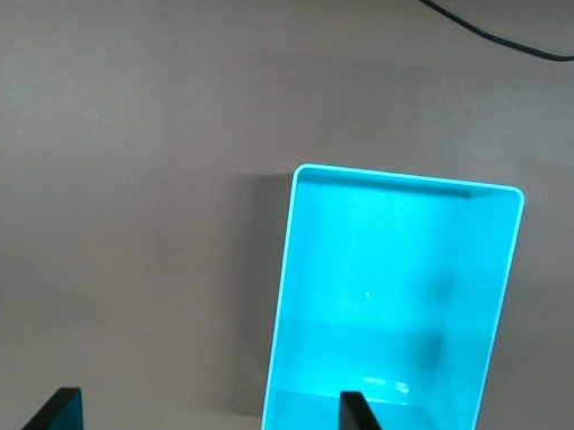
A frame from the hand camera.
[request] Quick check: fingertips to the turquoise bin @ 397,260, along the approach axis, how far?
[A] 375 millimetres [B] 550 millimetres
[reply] [A] 375 millimetres
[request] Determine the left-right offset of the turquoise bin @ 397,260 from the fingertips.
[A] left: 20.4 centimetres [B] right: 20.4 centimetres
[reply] [B] right: 20.4 centimetres
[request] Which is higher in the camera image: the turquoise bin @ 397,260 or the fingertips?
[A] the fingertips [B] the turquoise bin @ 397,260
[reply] [B] the turquoise bin @ 397,260
